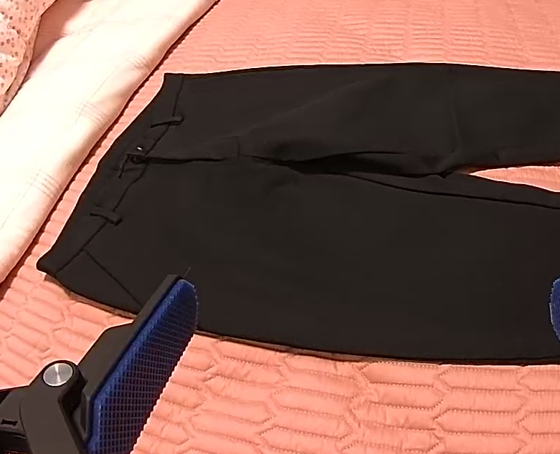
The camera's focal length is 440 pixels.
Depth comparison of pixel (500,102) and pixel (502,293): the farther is pixel (500,102).
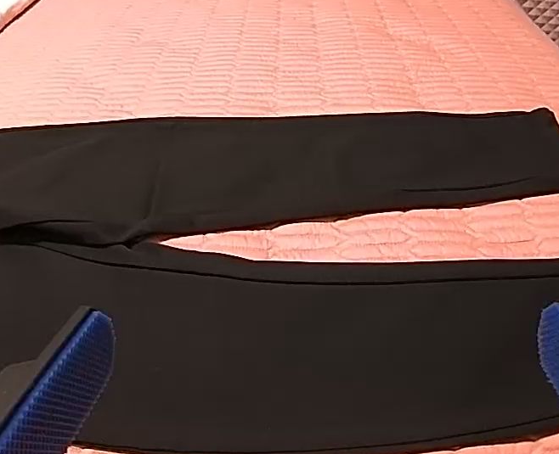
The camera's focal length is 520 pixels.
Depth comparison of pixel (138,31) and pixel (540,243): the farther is pixel (138,31).
